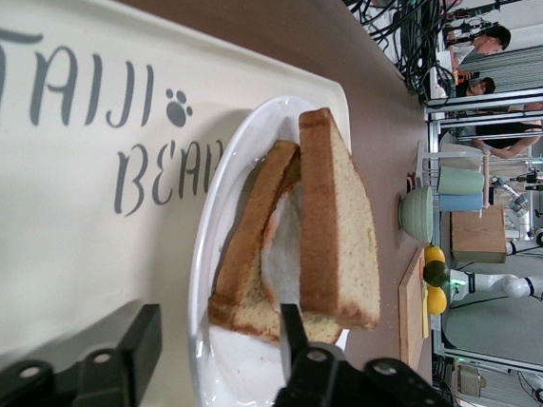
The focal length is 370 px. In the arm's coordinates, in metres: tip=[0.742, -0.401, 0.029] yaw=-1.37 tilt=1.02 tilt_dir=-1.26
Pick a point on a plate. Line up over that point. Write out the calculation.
Plate: at (203, 279)
Going straight down, the gripper lands at: (202, 318)
Offset right in the image ≈ 0.006 m
Offset up in the image ≈ 0.016 m
Image right, in the arm's axes = (cos(yaw), sin(yaw)) = (cos(-1.37), sin(-1.37)) = (0.199, -0.980)
Image up, in the arm's axes = (-sin(yaw), cos(yaw)) = (0.980, 0.199)
Move = offset right · image right + offset up · image up = 0.006 · (0.199, -0.980) + 0.016 · (0.980, 0.199) = (0.017, -0.003) m
New position = tip + move = (0.742, -0.401) + (0.017, -0.003) = (0.759, -0.404) m
Length of the move = √(0.017² + (-0.003)²) = 0.017 m
Lined up before moving (within 0.02 m)? 0.017 < 0.02, so yes
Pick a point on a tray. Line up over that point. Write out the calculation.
Tray: at (48, 236)
Going straight down, the gripper lands at: (202, 318)
Offset right in the image ≈ -0.058 m
Offset up in the image ≈ 0.043 m
Image right, in the arm's axes = (cos(yaw), sin(yaw)) = (cos(-1.37), sin(-1.37)) = (0.199, -0.980)
Image up, in the arm's axes = (-sin(yaw), cos(yaw)) = (0.980, 0.199)
Move = offset right · image right + offset up · image up = -0.058 · (0.199, -0.980) + 0.043 · (0.980, 0.199) = (0.031, 0.065) m
New position = tip + move = (0.742, -0.401) + (0.031, 0.065) = (0.773, -0.336) m
Length of the move = √(0.031² + 0.065²) = 0.072 m
Lined up before moving (within 0.02 m)? 0.072 ≥ 0.02, so no
